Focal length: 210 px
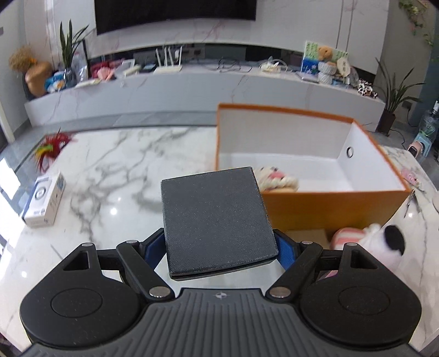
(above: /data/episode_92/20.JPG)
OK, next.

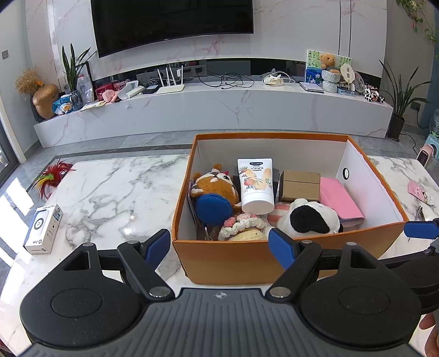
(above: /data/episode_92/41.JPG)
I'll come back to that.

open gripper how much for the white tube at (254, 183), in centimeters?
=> About 4.4 centimetres across.
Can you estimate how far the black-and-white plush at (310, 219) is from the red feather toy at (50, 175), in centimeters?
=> Estimated: 68.5 centimetres.
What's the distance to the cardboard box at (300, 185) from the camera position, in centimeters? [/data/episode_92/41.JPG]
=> 28.4 centimetres.
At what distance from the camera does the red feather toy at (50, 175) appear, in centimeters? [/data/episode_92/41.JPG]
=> It's 47.5 centimetres away.
